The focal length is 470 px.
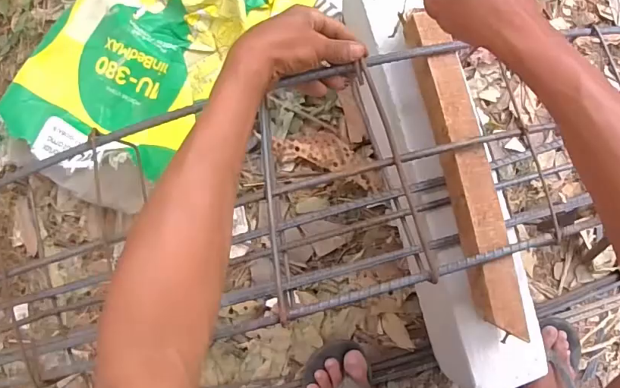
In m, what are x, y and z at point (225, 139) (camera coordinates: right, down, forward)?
(-0.065, -0.041, 0.352)

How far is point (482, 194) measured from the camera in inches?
17.85

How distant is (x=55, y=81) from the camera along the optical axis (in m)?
0.672

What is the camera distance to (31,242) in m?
0.700

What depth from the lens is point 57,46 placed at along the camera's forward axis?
667 mm

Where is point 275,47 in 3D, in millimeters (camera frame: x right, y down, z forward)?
(-32, -124, 386)

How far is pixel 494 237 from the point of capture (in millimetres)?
446

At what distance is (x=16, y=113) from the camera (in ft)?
2.073

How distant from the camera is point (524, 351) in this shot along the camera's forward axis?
1.560ft

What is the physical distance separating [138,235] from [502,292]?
34.2 cm

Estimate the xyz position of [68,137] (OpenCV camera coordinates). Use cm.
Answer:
(-37.2, -8.9, 64.2)

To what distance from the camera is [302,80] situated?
0.462 metres

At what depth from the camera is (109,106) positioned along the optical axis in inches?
26.66

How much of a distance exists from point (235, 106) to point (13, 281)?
1.958 ft
